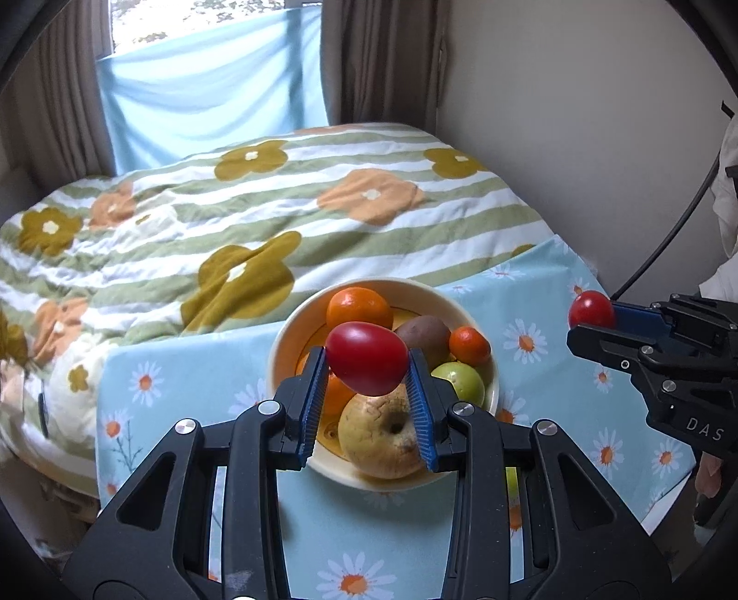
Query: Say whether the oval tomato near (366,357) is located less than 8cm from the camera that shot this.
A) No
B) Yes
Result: A
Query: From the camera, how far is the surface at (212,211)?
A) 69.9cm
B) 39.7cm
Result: A
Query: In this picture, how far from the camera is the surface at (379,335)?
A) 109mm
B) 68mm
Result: A
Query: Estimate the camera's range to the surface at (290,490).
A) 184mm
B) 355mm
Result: A
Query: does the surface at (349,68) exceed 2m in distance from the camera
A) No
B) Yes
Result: A
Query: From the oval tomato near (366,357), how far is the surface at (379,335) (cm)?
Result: 1.1cm.
